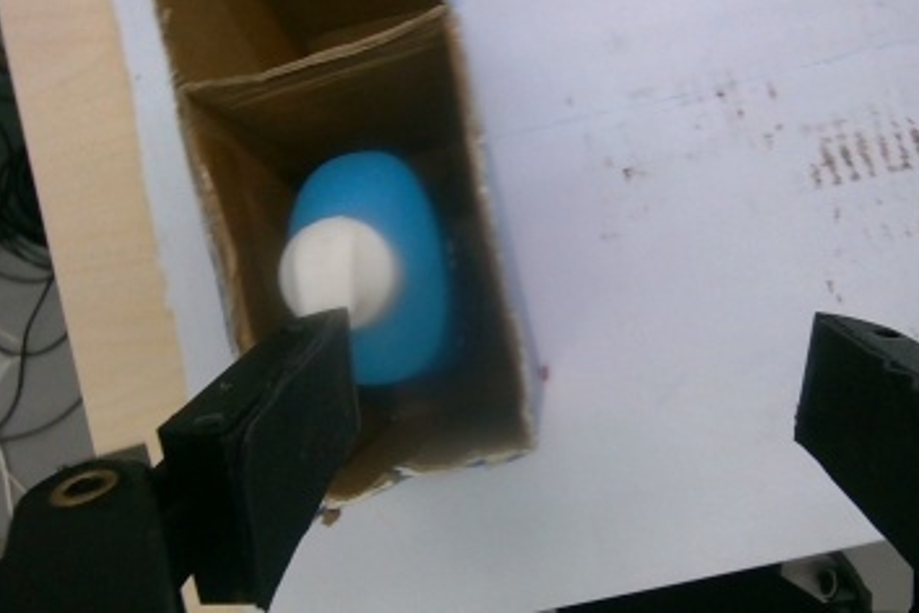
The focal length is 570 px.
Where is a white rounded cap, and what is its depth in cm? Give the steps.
Position in the image: (338, 268)
Edge pixels: (281, 259), (398, 281)
Span in pixels = sqrt((398 - 281)^2 + (281 - 259)^2) = 119 px
Actual span ≈ 3.3 cm
Depth = focal length * actual span / span in pixels = 570 * 3.3 / 119 = 15.8 cm
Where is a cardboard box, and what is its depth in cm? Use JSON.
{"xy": [323, 74], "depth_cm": 20.5}
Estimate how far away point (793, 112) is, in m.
0.351
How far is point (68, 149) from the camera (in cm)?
38.2
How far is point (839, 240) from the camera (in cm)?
35.0
